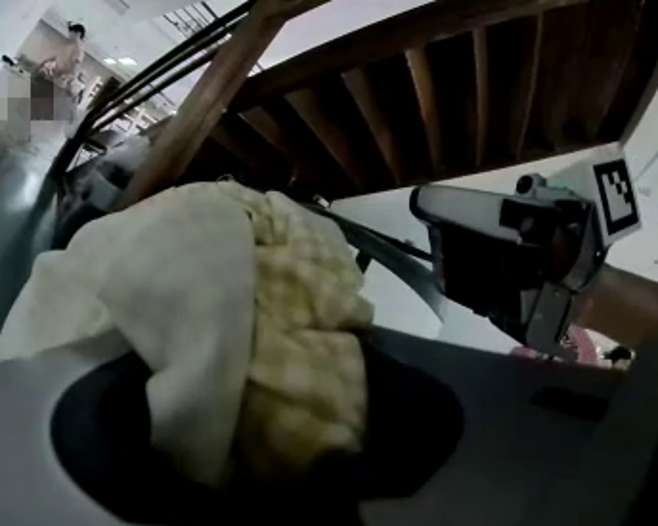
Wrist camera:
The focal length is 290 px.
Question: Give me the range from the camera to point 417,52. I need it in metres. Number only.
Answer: 1.02

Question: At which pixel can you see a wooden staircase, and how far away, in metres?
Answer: 435,67, 1.18 m

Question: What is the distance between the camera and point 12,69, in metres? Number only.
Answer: 1.34

